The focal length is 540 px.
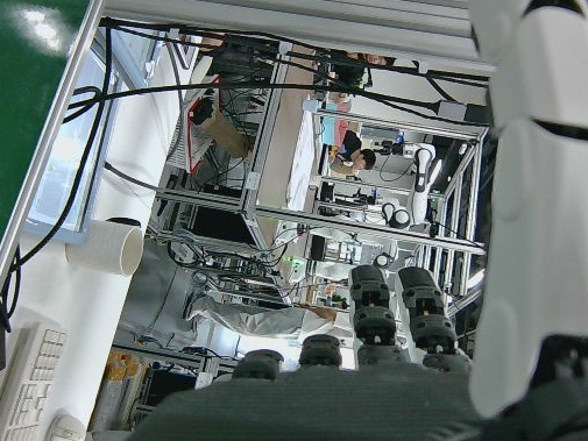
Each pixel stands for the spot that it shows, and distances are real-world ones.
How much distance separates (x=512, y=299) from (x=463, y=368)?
0.111m

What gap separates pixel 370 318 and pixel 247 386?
11.3 centimetres

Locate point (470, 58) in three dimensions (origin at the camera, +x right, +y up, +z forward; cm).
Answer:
(15.7, 14.4, 47.2)

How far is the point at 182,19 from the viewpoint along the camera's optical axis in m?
0.502

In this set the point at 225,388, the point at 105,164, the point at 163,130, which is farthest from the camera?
the point at 163,130

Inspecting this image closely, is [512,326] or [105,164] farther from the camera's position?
[105,164]

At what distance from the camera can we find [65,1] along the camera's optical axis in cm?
30.4

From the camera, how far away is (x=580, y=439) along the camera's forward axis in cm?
6.0

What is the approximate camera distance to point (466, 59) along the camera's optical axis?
47.3 cm

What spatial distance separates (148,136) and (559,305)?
1126 millimetres

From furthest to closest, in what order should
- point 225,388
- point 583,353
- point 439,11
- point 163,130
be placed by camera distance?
point 163,130 → point 439,11 → point 225,388 → point 583,353

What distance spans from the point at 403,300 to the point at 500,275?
14.4 cm

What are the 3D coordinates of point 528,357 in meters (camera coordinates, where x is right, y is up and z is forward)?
(0.030, -0.018, 0.067)

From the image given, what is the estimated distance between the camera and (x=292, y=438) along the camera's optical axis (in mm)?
80

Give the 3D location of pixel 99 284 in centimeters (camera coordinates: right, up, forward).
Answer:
(-36.5, -12.1, 104.0)

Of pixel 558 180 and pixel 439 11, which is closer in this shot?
pixel 558 180

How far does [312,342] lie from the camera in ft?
0.660

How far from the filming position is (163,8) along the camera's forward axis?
501 millimetres

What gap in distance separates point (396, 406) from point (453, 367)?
0.094 metres

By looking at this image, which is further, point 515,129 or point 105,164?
point 105,164

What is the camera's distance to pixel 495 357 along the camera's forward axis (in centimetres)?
7.3

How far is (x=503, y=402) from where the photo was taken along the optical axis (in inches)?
2.77
